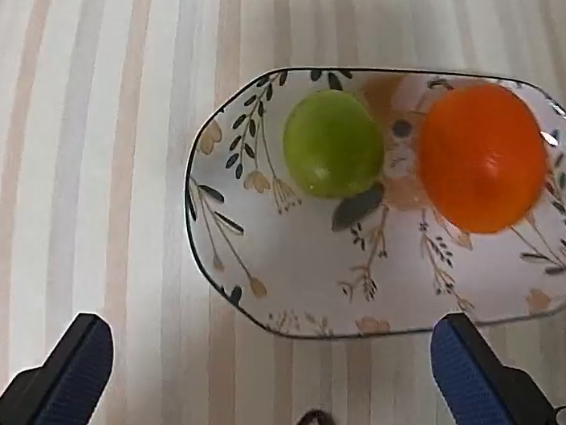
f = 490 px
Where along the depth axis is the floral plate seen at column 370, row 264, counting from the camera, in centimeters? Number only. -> 28.6
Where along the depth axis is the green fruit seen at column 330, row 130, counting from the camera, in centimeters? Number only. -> 25.1
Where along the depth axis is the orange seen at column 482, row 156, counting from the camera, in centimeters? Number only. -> 23.5
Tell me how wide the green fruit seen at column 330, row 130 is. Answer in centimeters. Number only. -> 5.2
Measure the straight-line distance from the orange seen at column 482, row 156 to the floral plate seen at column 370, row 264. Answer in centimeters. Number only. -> 9.4
